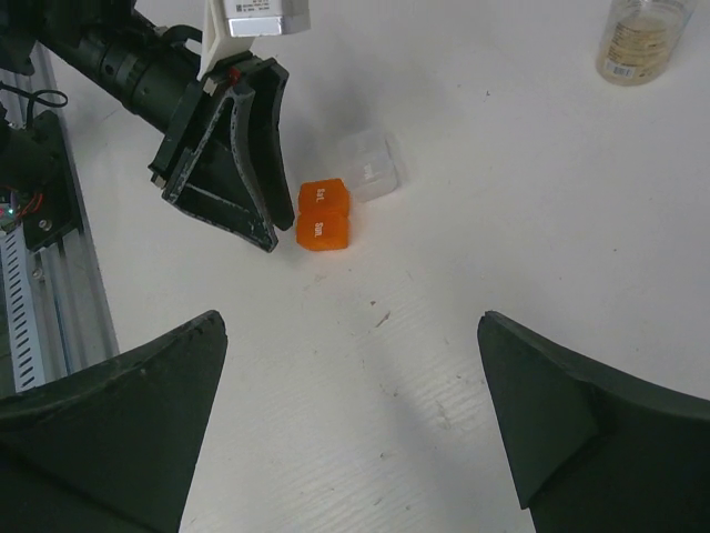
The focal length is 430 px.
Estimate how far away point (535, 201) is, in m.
0.332
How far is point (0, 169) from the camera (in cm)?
46.2
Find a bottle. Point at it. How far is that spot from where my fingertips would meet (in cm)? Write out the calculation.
Where the fingertips would meet: at (352, 321), depth: about 14.9 cm
Bottle: at (645, 28), depth: about 29.3 cm
Forward = object depth - fingertip depth = 29.3 - 14.9 = 14.4 cm
Right of the fingertips: about 19.9 cm
Down from the fingertips: about -18.3 cm
Straight-line distance = sqrt(forward^2 + right^2 + down^2) = sqrt(14.4^2 + 19.9^2 + (-18.3)^2) = 30.6 cm
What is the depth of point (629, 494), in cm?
7.0
